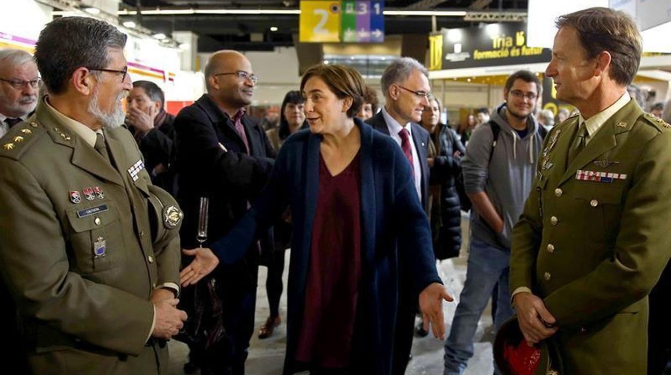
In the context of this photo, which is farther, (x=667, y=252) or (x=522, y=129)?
(x=522, y=129)

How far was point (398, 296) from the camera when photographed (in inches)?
86.5

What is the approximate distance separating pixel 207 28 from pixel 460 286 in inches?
561

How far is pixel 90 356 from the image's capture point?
147 centimetres

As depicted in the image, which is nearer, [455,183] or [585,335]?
[585,335]

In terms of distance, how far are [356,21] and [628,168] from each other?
10.2 m

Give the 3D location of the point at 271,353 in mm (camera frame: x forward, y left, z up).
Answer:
(3734, 441, -1138)

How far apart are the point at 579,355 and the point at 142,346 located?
1269mm

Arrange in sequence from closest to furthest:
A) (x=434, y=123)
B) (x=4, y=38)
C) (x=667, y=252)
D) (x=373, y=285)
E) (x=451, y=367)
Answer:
(x=667, y=252)
(x=373, y=285)
(x=451, y=367)
(x=434, y=123)
(x=4, y=38)

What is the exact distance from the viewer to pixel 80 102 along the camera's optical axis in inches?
61.0

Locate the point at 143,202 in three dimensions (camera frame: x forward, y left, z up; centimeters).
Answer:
(167, 59, -5)

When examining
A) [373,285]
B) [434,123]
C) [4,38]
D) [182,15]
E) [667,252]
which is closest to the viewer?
[667,252]

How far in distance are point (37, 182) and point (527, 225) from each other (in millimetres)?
1536

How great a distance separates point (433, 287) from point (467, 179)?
53.6 inches

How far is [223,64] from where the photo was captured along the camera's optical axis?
2.74 m

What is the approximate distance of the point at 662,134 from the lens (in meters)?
1.52

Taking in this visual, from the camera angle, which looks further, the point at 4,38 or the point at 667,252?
the point at 4,38

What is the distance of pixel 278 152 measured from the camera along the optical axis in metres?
2.22

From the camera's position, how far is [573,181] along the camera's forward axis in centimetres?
165

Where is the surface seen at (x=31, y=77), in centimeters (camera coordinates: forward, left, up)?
(267, 149, 54)

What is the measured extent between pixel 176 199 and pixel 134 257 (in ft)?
4.27

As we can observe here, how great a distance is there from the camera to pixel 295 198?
6.82 feet

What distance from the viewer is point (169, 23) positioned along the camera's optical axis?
15.5 meters
